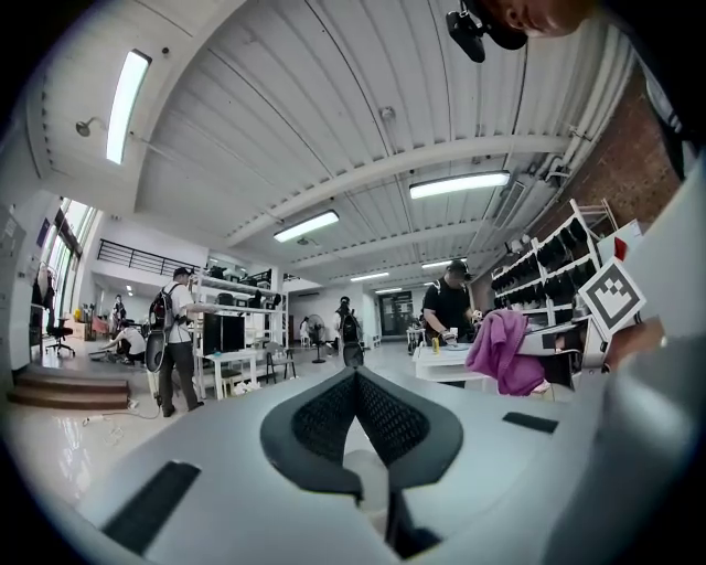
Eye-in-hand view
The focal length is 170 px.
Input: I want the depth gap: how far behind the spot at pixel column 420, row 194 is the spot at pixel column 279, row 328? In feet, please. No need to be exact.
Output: 6 ft
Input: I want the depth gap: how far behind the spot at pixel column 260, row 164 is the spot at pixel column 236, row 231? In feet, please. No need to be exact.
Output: 4 ft
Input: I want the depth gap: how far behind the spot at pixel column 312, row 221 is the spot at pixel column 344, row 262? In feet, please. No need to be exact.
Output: 9 ft
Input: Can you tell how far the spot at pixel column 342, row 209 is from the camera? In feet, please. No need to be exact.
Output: 9 ft
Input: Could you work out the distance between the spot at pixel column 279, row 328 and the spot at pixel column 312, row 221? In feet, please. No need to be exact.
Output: 9 ft
